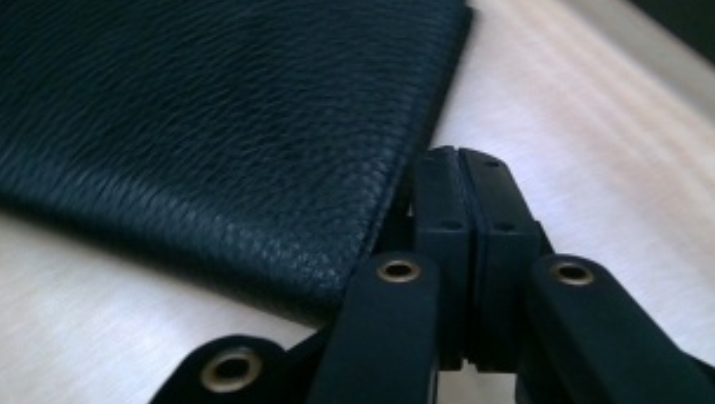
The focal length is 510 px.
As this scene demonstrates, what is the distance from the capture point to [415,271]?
0.245ft

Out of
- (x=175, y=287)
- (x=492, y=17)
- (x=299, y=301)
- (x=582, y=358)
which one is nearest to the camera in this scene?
(x=582, y=358)

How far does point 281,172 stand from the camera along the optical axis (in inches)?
4.02

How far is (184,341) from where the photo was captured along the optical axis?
108 mm

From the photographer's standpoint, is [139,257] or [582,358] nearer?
[582,358]

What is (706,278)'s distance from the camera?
0.12m

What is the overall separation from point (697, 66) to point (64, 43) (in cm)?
18.3

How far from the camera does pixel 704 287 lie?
117 mm

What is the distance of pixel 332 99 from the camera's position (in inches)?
4.50

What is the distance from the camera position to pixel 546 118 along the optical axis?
14.1 centimetres

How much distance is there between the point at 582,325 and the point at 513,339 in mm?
21

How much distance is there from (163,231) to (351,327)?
7.2cm

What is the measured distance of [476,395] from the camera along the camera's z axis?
9.6 cm

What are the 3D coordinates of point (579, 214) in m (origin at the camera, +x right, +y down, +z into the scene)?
(0.058, 0.003, 0.128)

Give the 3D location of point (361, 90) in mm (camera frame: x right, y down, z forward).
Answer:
(1, -25, 116)

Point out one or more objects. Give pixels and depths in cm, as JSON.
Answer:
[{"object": "wallet", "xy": [154, 69], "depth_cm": 12.5}]

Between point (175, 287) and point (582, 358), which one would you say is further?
point (175, 287)

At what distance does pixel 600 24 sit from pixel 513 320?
0.12m
